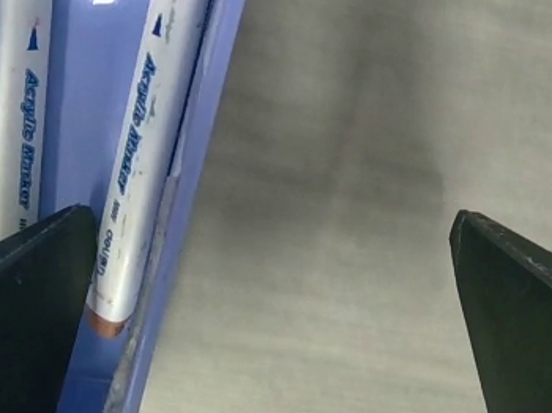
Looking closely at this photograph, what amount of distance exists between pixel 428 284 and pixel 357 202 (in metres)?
0.033

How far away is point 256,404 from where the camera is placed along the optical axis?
18.6 cm

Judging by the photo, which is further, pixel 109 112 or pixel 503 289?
pixel 109 112

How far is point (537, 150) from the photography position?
0.160 m

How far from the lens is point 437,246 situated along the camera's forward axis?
169 mm

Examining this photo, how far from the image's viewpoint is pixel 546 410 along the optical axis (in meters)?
0.100

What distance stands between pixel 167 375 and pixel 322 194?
7.0cm

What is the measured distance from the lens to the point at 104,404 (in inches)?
6.77

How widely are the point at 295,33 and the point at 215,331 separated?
8.5cm

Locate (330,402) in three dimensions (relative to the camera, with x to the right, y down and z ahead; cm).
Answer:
(1.6, 5.8, 18.8)

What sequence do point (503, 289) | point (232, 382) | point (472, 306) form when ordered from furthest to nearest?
point (232, 382), point (472, 306), point (503, 289)

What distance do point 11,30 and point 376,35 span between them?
8.4 cm

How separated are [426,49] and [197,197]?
0.224 feet

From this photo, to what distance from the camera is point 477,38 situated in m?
0.148

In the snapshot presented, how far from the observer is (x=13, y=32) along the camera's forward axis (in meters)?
0.134

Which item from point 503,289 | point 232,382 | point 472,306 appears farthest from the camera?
point 232,382

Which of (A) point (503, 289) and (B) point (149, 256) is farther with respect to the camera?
(B) point (149, 256)

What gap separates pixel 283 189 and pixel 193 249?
29mm

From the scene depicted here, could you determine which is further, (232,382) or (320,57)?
(232,382)

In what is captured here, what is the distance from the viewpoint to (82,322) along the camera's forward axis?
0.556 feet

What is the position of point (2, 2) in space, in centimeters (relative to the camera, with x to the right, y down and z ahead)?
(-6.0, -4.5, 13.2)

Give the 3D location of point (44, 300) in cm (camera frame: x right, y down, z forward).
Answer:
(-4.5, 1.8, 12.3)

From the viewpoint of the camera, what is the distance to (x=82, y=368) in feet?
0.576
